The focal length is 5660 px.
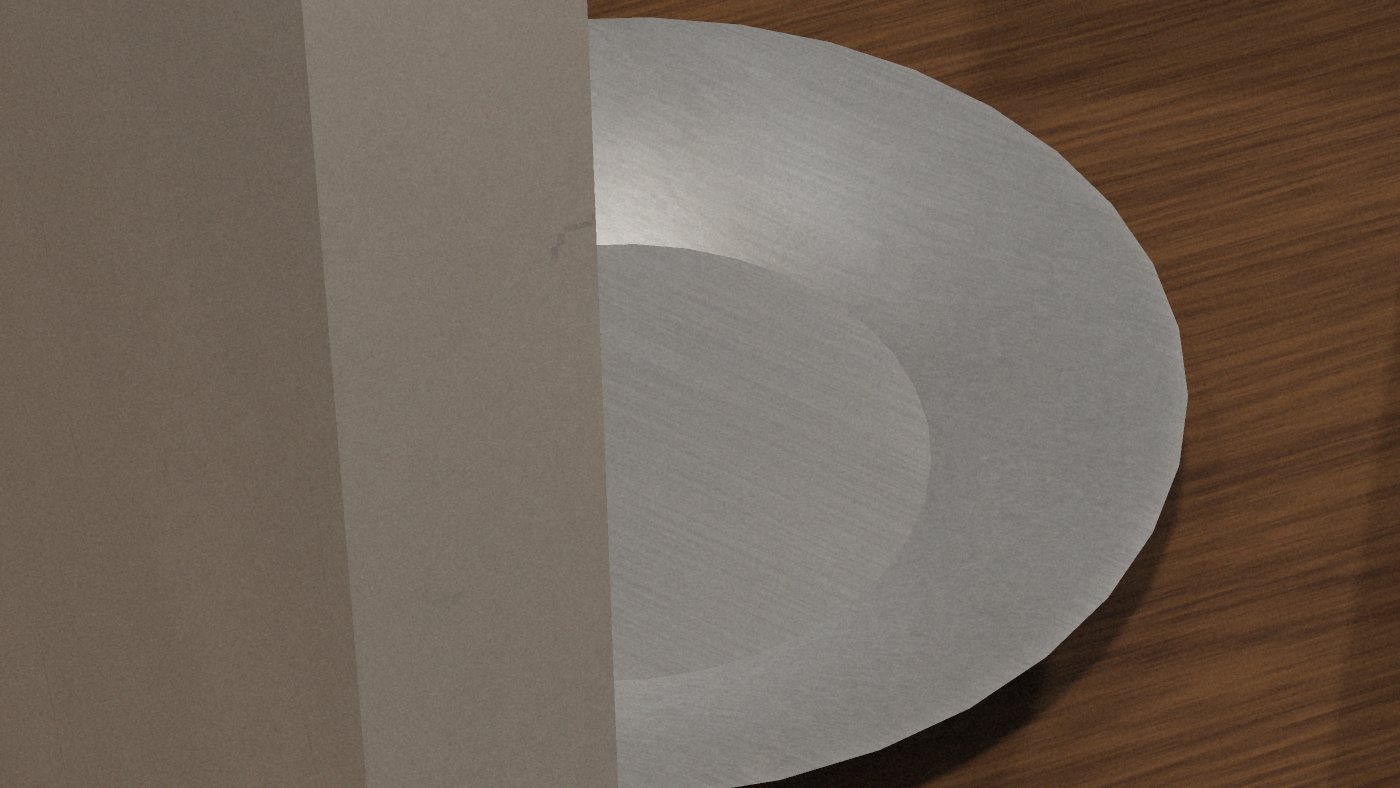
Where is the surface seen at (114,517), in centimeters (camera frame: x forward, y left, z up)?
(50.7, 5.2, -1.1)

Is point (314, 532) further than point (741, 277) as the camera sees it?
No

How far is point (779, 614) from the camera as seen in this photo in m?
0.709

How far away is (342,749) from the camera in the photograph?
43.2 centimetres

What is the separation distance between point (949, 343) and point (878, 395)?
12mm

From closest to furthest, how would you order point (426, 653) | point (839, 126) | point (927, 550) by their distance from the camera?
point (426, 653)
point (927, 550)
point (839, 126)

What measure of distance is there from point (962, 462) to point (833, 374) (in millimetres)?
25

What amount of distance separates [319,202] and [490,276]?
16 millimetres

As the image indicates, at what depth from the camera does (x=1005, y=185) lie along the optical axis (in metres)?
0.752

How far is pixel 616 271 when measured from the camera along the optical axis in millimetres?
757

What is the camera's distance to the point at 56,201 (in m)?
0.492

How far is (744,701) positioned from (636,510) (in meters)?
0.044

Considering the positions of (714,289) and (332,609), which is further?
(714,289)

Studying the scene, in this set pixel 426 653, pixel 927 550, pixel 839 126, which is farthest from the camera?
pixel 839 126

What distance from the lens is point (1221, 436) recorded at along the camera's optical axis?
737 millimetres

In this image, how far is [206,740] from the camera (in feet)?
1.612

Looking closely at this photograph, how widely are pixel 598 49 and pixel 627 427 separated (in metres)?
0.064

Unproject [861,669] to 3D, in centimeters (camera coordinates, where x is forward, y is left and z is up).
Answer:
(69.1, -2.0, -3.4)

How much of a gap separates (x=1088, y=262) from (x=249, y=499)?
311 millimetres

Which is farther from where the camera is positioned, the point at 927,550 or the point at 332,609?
the point at 927,550

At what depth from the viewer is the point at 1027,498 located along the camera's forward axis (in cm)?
71.3

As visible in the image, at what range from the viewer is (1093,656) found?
0.708 meters

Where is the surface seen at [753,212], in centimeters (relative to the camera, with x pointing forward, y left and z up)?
(76.0, -0.7, 2.4)
